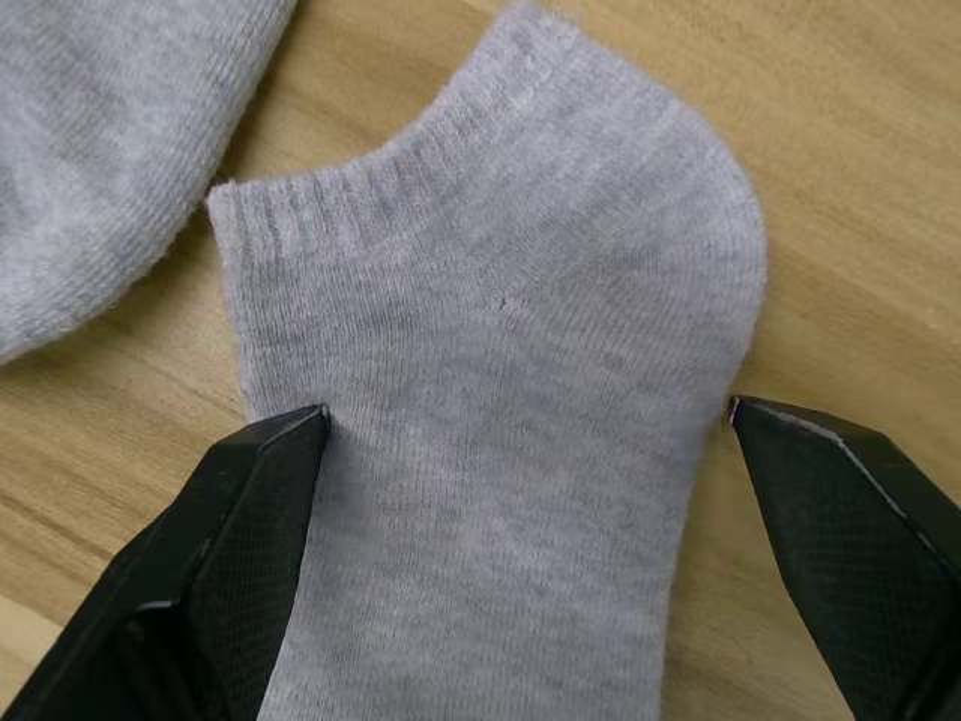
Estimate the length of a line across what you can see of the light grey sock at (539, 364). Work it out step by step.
True span ≈ 8.5 cm
Endpoints: (245, 395), (747, 343)
Span in pixels = √((747 − 245)² + (395 − 343)²) = 505 px
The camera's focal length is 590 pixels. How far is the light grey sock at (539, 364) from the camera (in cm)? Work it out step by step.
Distance = focal length × true span / span in pixels = 590 × 8.5 / 505 = 9.9 cm
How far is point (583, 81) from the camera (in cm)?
9.5
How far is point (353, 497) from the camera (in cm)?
9.9
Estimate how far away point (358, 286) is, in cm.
9.5
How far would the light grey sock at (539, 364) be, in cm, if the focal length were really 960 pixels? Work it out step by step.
Distance = focal length × true span / span in pixels = 960 × 8.5 / 505 = 16.2 cm
